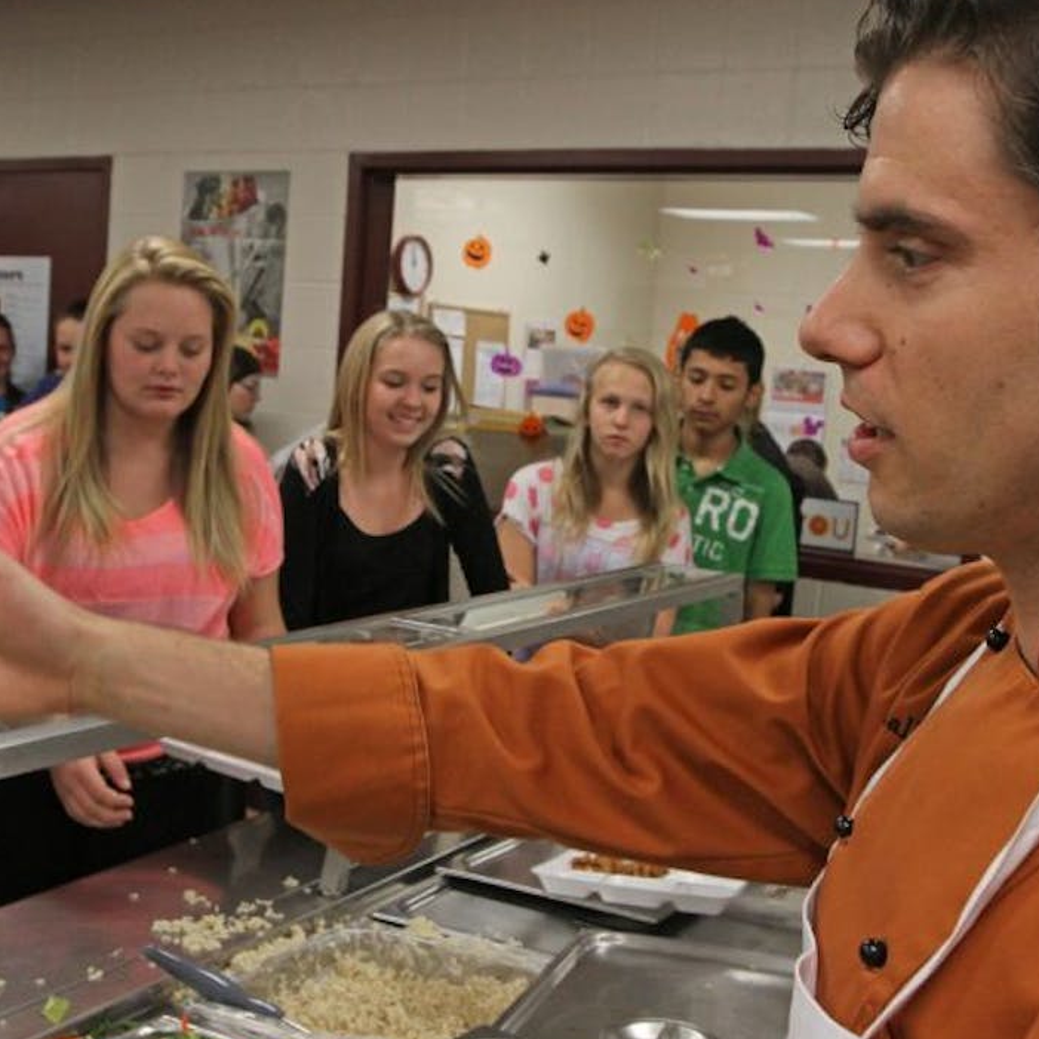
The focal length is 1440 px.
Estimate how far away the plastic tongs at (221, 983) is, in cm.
163.4
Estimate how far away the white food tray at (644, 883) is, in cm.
197.4
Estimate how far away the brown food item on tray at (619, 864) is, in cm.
203.5
